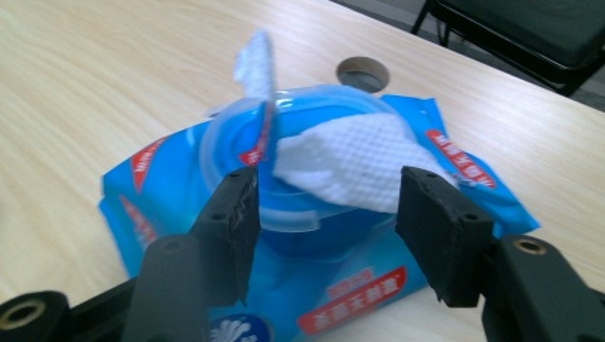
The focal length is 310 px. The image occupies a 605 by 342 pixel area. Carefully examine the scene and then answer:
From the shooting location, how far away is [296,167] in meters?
0.133

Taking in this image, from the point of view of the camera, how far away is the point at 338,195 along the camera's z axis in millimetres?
129

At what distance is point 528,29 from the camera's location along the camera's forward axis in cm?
73.3

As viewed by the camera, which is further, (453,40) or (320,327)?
(453,40)

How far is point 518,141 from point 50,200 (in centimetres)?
35.4

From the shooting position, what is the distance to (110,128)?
24.4 cm

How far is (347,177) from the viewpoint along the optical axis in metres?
0.130

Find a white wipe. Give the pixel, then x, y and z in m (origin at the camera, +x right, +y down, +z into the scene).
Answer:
[353, 164], at (0.022, -0.003, 0.131)

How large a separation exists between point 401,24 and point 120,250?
1579 millimetres

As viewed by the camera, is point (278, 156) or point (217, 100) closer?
point (278, 156)

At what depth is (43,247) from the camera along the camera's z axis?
0.636 feet

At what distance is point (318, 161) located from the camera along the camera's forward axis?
131mm

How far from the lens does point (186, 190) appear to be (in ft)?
0.446

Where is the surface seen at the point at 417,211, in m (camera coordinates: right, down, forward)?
(0.033, 0.012, 0.087)

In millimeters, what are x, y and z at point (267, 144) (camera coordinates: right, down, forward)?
(-15, -12, 139)

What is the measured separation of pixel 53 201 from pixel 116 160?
0.154ft

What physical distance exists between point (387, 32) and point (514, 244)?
0.998 feet

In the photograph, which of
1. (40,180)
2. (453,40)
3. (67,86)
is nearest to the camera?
(40,180)
